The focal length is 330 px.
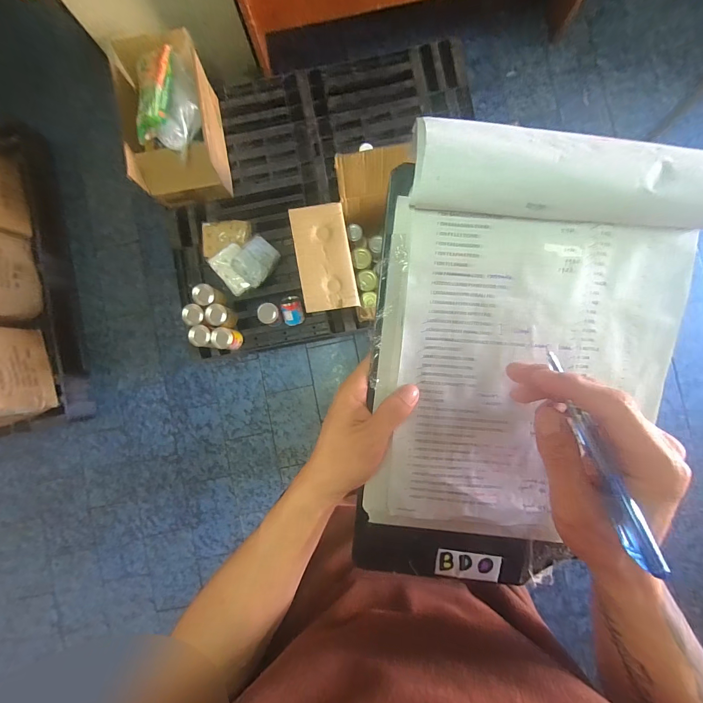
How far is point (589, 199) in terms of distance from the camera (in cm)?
23.2

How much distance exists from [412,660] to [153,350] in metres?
1.530

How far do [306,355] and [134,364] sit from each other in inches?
29.99

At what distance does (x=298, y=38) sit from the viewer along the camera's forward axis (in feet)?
4.637

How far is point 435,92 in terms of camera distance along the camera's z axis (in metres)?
1.242

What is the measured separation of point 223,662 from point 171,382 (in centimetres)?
134.3

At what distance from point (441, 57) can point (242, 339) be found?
4.221 ft

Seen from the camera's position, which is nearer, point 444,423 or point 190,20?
point 444,423

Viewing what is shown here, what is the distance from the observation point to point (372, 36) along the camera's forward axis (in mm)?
1497

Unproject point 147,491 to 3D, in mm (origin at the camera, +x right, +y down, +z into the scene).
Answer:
(-865, 594, 1403)

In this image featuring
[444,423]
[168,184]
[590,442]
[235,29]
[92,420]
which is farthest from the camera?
[92,420]

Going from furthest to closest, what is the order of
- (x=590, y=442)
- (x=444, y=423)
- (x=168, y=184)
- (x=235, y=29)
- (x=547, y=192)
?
(x=235, y=29)
(x=168, y=184)
(x=444, y=423)
(x=547, y=192)
(x=590, y=442)

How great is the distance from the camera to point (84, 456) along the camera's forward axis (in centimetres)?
143.4

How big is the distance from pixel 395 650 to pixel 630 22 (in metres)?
2.326

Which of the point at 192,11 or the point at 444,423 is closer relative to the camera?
the point at 444,423

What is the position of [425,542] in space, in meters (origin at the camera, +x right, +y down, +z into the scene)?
(0.068, 0.174, 0.302)

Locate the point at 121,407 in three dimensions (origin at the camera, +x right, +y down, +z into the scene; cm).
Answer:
(-98.9, 24.2, 142.5)

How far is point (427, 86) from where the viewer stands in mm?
1268

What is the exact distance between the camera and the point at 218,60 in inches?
51.69

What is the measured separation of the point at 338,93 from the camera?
1286 mm

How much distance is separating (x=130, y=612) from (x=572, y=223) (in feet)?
6.512

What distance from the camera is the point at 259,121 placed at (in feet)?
4.118

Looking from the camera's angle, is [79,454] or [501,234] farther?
[79,454]
